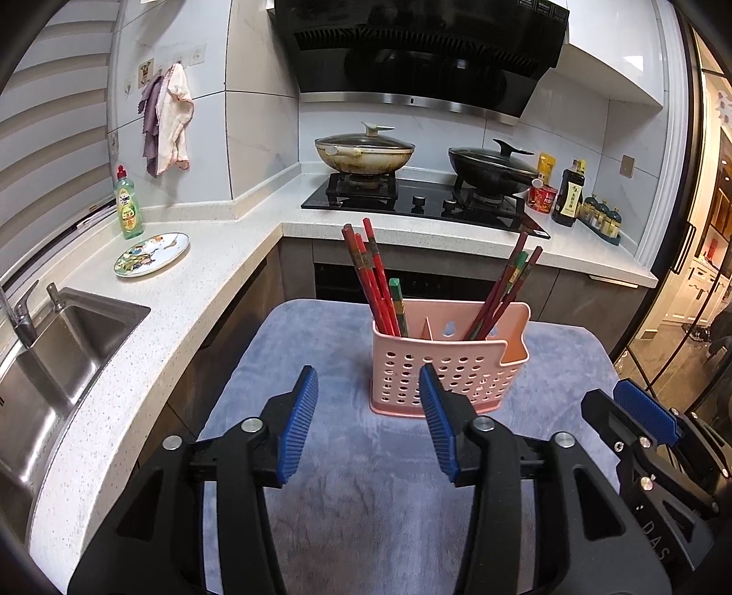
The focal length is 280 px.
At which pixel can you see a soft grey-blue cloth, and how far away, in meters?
(366, 504), 0.247 meters

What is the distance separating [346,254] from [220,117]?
1.635 ft

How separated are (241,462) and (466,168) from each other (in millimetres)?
911

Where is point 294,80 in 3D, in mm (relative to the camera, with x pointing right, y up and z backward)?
(-288, 867, -854)

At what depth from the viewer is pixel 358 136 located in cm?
76.4

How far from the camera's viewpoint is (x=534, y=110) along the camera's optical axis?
0.859 meters

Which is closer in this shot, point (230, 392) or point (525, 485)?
point (525, 485)

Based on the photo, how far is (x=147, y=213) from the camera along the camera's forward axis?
676 mm

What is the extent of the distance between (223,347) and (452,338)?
401 mm

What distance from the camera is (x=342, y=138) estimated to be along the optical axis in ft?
2.458

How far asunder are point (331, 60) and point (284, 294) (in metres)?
0.856

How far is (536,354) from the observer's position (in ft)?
1.401

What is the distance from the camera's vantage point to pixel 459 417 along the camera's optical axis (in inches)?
3.24

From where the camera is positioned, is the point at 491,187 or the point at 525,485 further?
the point at 491,187

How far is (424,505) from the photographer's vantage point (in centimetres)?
24.3

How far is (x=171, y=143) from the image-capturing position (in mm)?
512

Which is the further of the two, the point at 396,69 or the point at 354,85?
the point at 354,85

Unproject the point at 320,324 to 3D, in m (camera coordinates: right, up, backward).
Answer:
(-0.079, -0.048, -0.481)
